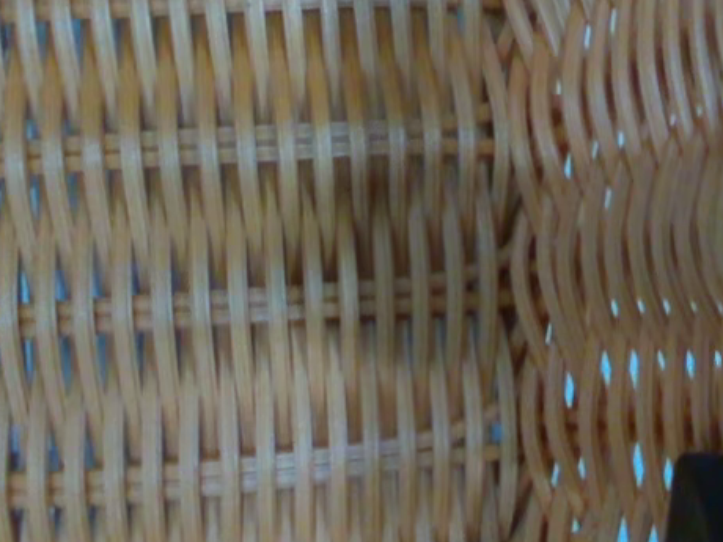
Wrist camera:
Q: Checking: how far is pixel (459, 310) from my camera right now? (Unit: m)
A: 0.150
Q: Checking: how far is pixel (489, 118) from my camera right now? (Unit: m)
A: 0.151
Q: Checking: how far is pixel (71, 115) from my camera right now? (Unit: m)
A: 0.152
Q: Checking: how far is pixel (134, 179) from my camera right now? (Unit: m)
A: 0.151
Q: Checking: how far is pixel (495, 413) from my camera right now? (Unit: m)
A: 0.151
